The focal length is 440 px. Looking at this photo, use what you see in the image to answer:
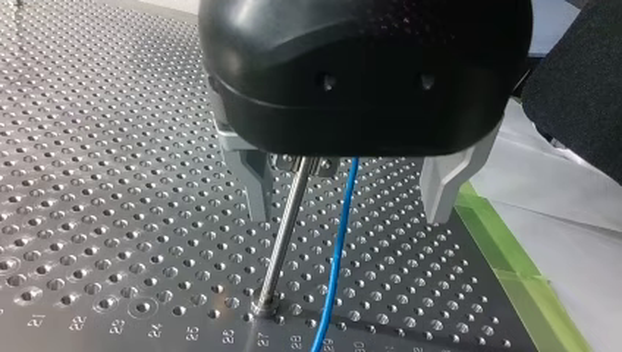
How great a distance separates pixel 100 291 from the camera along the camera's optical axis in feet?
0.850

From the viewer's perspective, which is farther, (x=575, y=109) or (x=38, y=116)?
(x=575, y=109)

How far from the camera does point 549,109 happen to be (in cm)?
82.1

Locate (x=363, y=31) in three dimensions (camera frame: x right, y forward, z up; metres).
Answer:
(0.008, 0.079, 0.028)

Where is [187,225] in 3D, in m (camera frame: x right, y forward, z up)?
(-0.094, 0.324, -0.026)

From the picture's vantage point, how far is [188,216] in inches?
13.11

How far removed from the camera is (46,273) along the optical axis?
0.259 meters

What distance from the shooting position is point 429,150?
96 mm

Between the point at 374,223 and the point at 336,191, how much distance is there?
5.1 cm

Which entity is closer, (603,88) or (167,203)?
(167,203)

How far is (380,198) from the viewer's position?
0.427 m

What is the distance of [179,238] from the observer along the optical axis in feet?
1.023

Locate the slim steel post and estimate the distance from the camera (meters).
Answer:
(282, 235), 0.248 meters

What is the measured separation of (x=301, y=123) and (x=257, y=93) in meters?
0.011

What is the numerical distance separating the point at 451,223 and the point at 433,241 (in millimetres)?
42

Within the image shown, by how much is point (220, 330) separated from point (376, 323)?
10.1cm

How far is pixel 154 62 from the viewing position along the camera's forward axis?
562 mm
